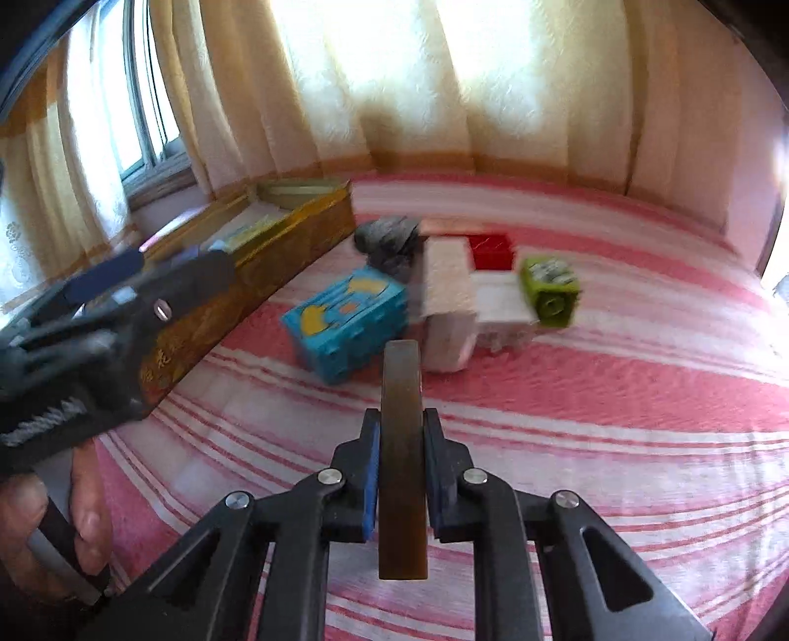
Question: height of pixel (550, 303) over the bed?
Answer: 1.9 cm

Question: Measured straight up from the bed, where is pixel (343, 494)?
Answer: 5.4 cm

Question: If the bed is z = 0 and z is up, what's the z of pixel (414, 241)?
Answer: 3.8 cm

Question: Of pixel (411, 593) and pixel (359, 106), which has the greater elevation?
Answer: Pixel (359, 106)

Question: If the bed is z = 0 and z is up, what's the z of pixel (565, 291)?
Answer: 2.9 cm

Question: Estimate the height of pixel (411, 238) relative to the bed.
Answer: 4.0 cm

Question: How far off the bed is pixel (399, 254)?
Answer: 3.2 cm

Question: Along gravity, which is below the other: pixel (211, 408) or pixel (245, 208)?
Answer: Pixel (211, 408)

